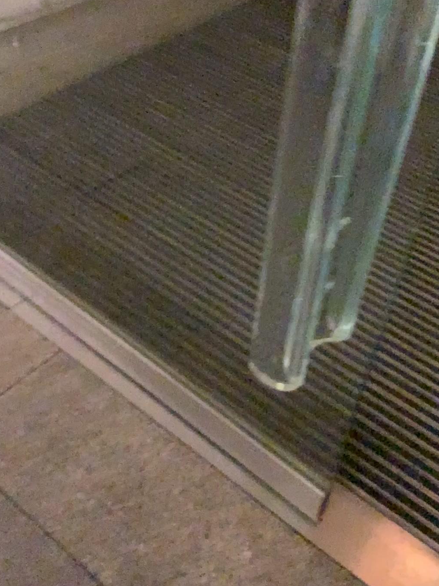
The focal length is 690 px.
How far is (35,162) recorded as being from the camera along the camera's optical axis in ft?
6.92

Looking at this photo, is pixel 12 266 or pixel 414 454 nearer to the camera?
pixel 414 454

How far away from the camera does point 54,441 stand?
143 cm

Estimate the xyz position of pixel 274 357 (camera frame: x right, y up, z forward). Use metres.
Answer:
(0.13, -0.15, 1.63)

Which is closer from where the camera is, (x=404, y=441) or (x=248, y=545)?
(x=248, y=545)

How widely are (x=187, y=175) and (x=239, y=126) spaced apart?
336 millimetres

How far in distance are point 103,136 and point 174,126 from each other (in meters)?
0.24

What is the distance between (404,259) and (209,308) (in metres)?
0.58

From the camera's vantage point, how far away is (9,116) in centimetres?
228

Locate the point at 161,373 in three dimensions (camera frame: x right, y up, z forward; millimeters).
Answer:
(-128, -177, 1539)

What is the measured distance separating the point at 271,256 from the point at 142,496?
78 cm

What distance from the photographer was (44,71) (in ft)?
8.21

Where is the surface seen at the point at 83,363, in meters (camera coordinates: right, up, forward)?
(-0.31, -0.16, 1.57)

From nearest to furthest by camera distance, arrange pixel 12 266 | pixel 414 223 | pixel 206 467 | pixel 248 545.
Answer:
pixel 248 545 < pixel 206 467 < pixel 12 266 < pixel 414 223

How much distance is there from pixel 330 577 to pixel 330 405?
390 millimetres

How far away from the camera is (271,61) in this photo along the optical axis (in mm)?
2660

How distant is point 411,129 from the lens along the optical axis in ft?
7.90

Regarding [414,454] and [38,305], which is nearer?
[414,454]

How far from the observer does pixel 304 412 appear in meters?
1.53

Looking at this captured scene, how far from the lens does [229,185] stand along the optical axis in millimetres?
2086

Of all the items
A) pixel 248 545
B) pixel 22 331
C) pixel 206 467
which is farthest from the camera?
pixel 22 331

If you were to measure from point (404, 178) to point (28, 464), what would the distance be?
1.44 m

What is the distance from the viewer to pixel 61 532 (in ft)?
4.23
